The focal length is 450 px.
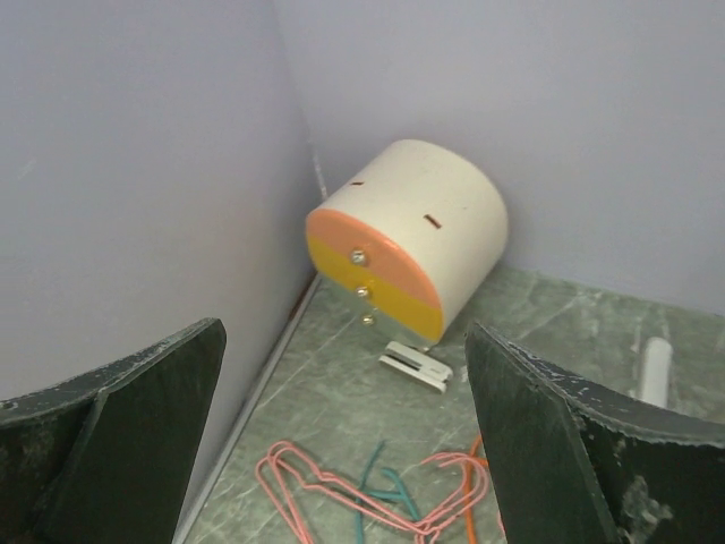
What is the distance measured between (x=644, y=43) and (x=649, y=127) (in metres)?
0.10

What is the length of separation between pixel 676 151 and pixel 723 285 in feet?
0.84

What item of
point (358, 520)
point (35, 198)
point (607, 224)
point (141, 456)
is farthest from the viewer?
point (607, 224)

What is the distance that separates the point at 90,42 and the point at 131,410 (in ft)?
1.17

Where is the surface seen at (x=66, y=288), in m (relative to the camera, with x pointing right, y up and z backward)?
(-0.245, -0.011, -0.365)

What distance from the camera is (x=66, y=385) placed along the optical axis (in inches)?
3.55

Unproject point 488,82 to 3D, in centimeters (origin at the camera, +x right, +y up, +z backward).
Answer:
(14.9, 22.6, -51.6)

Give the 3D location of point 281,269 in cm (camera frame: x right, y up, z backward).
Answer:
(-12.7, 0.9, -71.0)

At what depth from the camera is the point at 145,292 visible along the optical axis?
44.8cm

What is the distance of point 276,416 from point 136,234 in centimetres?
35.2

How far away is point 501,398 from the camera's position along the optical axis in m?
0.12

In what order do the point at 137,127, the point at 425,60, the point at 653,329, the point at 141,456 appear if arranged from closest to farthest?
1. the point at 141,456
2. the point at 137,127
3. the point at 425,60
4. the point at 653,329

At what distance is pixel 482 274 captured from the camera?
596 millimetres

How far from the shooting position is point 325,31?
541 mm

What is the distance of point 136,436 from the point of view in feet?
0.31

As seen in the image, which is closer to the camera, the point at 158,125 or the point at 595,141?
the point at 158,125

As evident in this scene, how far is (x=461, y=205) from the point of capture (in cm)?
53.8

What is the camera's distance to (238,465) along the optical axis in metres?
0.62

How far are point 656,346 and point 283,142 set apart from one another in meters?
0.60

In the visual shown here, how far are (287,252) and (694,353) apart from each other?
626 mm

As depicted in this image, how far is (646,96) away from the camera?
1.521 ft

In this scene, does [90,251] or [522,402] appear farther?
[90,251]

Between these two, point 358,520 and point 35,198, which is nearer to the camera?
point 35,198
